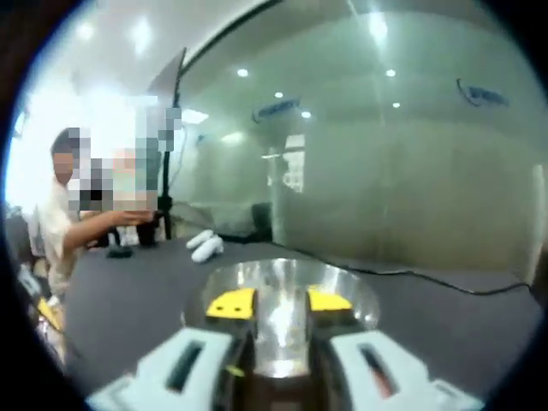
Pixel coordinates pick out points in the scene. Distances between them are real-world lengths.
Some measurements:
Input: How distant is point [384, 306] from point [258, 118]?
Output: Roughly 31.3 in
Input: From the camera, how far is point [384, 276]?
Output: Roughly 14.5 in
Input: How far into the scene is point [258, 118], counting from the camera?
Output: Roughly 28.4 in
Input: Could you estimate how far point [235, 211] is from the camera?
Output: Roughly 33.9 in
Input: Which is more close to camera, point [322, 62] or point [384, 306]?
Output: Point [384, 306]
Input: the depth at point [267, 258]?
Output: Roughly 20.7 in
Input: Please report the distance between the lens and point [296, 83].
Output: Roughly 23.1 in
